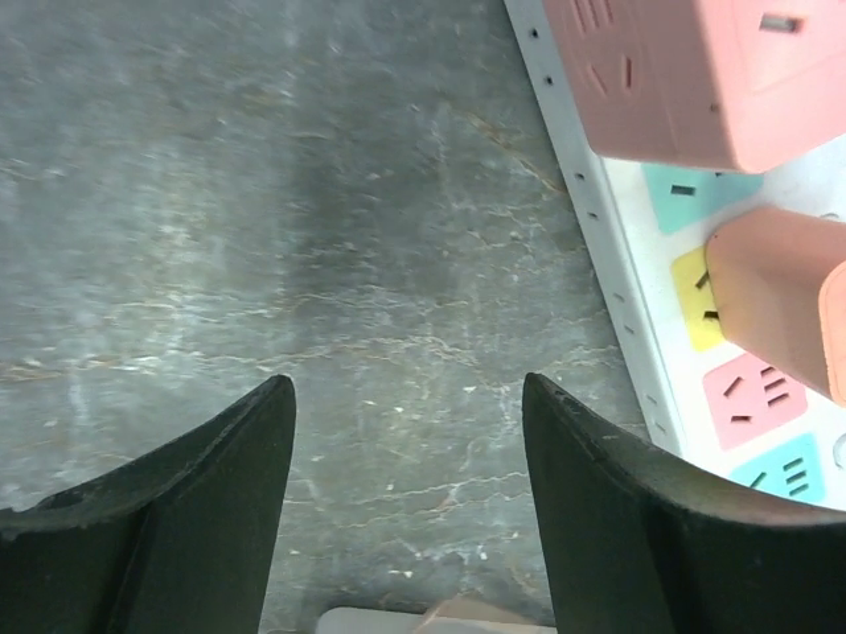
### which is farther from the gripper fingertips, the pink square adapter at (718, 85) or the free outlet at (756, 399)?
the free outlet

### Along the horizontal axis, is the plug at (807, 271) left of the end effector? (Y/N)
N

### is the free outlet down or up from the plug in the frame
down

